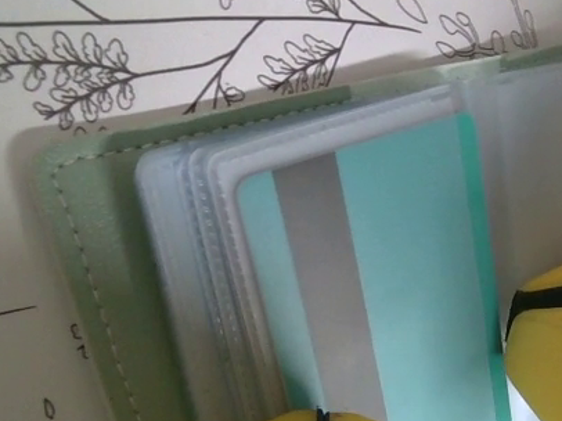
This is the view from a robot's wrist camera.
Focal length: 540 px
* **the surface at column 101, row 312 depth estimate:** 8 cm
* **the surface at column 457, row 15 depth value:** 12 cm
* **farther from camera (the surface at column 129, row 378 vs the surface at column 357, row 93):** the surface at column 357, row 93
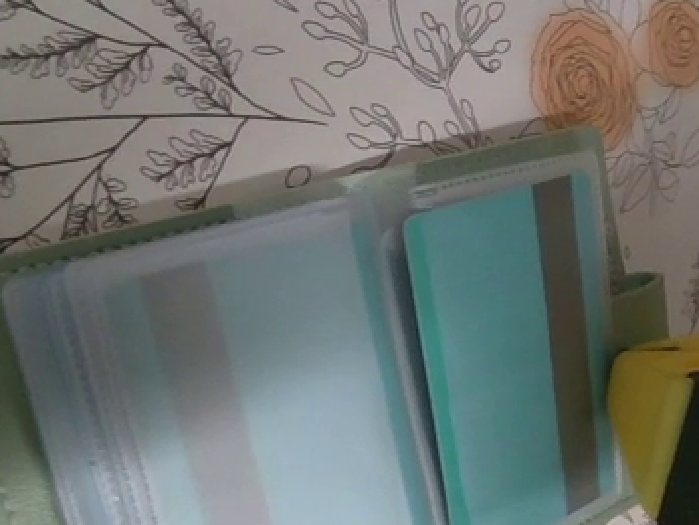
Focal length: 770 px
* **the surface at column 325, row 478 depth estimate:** 16 cm
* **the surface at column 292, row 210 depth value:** 16 cm
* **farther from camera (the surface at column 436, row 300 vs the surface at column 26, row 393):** the surface at column 436, row 300
